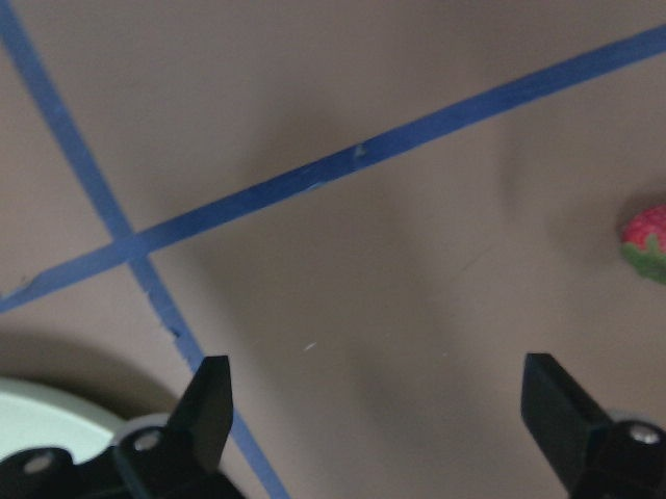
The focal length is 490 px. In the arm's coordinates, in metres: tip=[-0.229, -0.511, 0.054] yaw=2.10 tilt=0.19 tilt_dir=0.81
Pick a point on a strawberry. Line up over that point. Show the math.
Strawberry: at (646, 241)
Going straight down, the gripper lands at: (363, 288)
Gap right in the image ≈ 0.107 m
Gap up in the image ≈ 0.025 m
Image right, in the arm's axes = (cos(yaw), sin(yaw)) = (cos(2.10), sin(2.10)) = (-0.505, 0.863)
Image up, in the arm's axes = (-sin(yaw), cos(yaw)) = (-0.863, -0.505)
Move = gap right × image right + gap up × image up = 0.107 × (-0.505, 0.863) + 0.025 × (-0.863, -0.505) = (-0.076, 0.080) m
Goal = tip + move = (-0.229, -0.511) + (-0.076, 0.080) = (-0.305, -0.431) m
Length of the move = √((-0.076)² + 0.080²) = 0.110 m
Lined up before the move (within 0.02 m)? 0.110 ≥ 0.02, so no
